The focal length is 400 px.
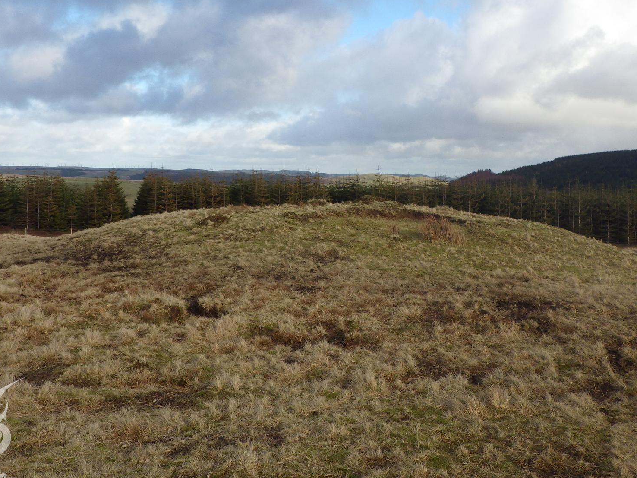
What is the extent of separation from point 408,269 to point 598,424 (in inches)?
445

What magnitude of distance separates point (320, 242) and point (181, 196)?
50621 mm

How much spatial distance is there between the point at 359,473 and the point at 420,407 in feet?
6.85

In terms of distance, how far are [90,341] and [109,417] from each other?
3788mm

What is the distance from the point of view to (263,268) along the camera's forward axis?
55.5 ft

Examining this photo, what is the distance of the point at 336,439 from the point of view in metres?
5.84

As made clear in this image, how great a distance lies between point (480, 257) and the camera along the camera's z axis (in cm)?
1970

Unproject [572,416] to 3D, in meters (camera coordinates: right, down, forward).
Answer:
(3.83, 2.66, 6.28)

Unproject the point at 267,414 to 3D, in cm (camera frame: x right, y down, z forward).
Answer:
(-82, 278, 655)

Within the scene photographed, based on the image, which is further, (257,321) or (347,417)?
(257,321)

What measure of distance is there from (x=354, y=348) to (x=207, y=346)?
345 cm

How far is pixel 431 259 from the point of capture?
18884mm

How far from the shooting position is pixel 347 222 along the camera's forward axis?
24636 mm

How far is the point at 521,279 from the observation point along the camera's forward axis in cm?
1635

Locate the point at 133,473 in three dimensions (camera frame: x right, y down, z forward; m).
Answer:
(-2.23, 2.80, 4.95)

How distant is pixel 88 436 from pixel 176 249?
47.4ft

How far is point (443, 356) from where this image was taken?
9019 mm

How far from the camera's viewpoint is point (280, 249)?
19765 mm

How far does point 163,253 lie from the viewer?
1898 centimetres

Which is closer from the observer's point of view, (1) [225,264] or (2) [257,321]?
(2) [257,321]

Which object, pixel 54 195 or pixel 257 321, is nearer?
pixel 257 321

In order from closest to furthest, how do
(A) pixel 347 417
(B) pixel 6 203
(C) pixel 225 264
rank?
(A) pixel 347 417 → (C) pixel 225 264 → (B) pixel 6 203

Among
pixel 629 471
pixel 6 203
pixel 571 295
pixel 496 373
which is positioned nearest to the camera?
pixel 629 471
